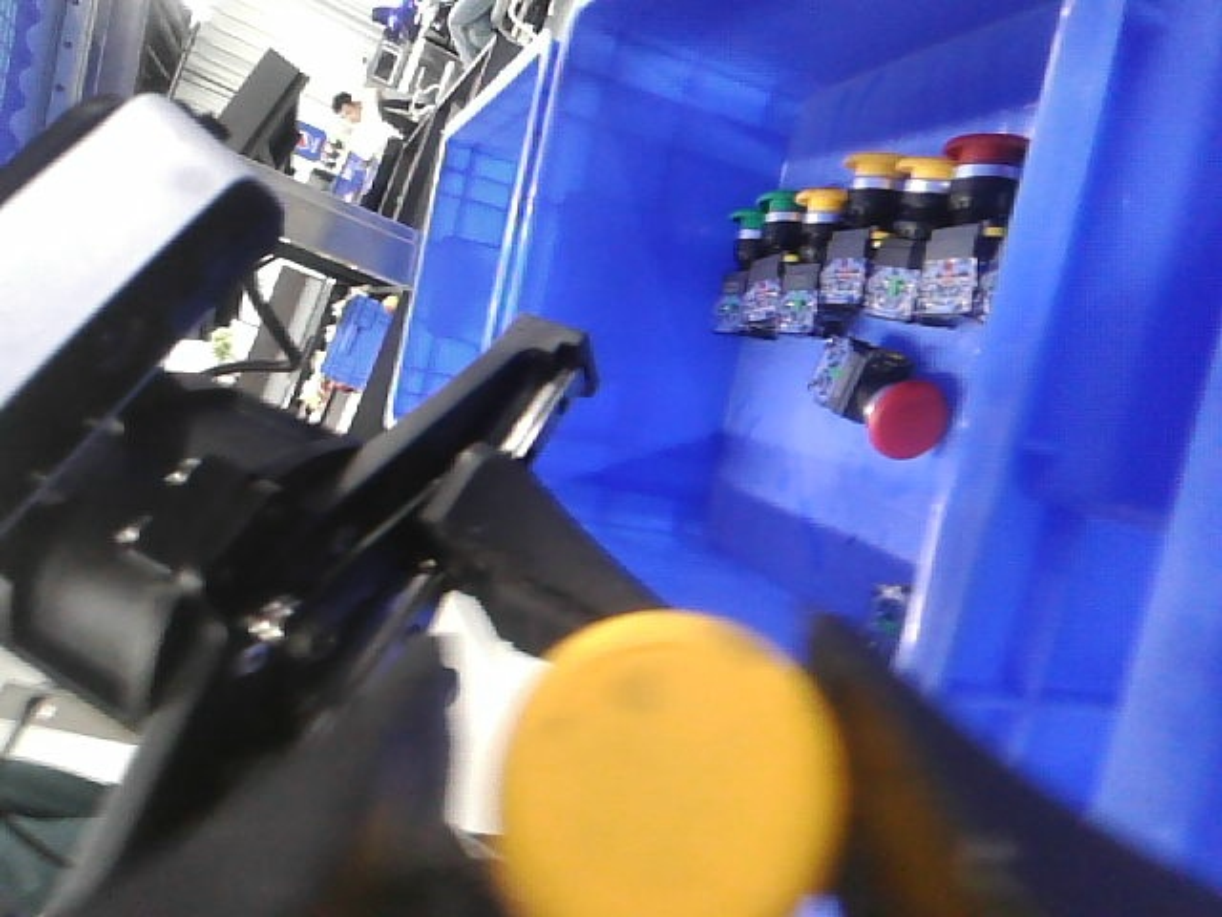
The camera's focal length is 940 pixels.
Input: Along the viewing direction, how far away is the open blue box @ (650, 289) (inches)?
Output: About 23.4in
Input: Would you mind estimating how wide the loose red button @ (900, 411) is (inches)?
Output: About 1.5in
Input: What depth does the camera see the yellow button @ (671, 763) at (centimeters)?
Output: About 9.9cm
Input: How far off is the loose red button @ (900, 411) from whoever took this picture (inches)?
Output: About 16.9in
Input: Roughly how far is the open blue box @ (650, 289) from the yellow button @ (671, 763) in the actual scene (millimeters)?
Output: About 513mm
